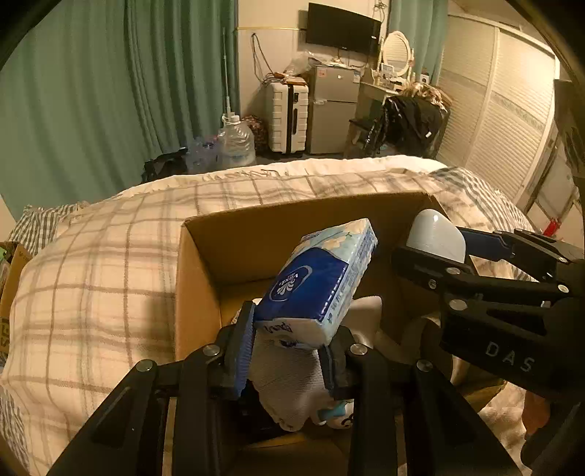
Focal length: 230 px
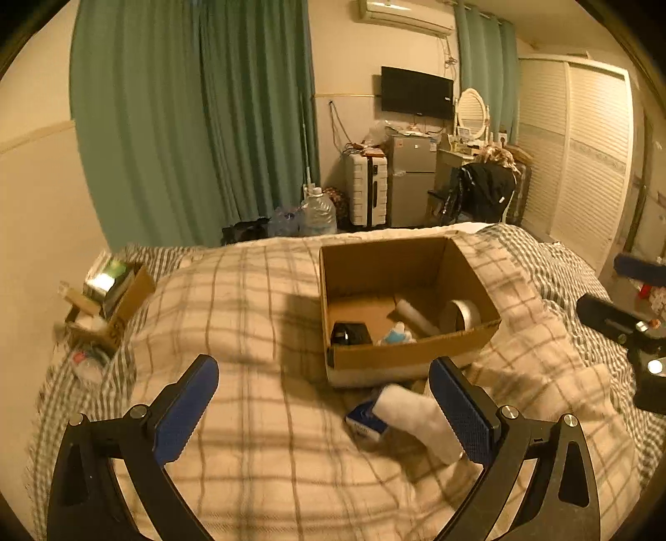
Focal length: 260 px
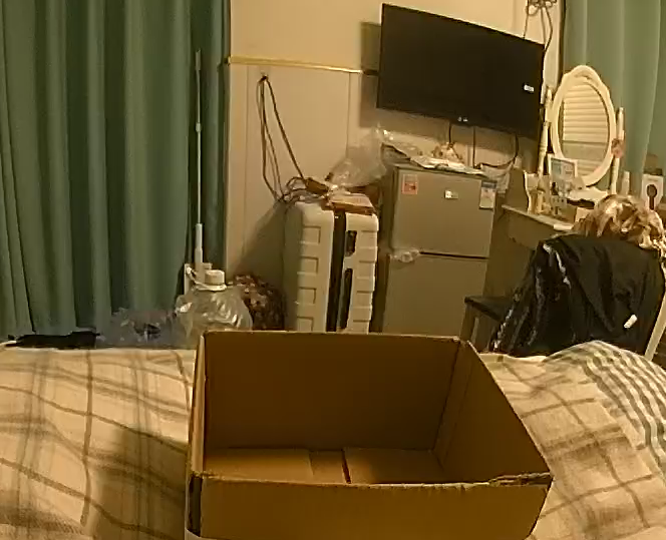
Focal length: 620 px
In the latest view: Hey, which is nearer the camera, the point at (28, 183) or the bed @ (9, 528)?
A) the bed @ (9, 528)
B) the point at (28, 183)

A) the bed @ (9, 528)

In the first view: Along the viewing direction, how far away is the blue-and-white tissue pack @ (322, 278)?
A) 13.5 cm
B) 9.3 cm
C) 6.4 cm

B) 9.3 cm

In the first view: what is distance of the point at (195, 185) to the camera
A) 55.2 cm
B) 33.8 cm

B) 33.8 cm

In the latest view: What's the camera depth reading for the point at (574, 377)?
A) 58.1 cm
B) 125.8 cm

A) 58.1 cm

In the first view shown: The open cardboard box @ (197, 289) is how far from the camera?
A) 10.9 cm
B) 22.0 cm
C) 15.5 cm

C) 15.5 cm

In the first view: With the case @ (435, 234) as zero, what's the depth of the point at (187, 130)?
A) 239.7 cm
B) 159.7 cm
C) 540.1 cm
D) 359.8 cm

B) 159.7 cm

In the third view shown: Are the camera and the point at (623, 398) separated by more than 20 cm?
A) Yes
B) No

A) Yes

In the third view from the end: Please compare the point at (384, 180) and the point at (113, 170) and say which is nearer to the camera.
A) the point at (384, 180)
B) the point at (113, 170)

A) the point at (384, 180)

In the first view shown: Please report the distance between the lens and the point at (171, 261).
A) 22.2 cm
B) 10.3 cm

A) 22.2 cm

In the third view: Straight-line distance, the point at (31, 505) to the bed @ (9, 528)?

2.0 cm

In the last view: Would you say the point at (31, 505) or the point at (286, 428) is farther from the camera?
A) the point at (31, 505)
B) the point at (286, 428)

B) the point at (286, 428)

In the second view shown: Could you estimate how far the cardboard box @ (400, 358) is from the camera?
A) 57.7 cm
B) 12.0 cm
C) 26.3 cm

C) 26.3 cm

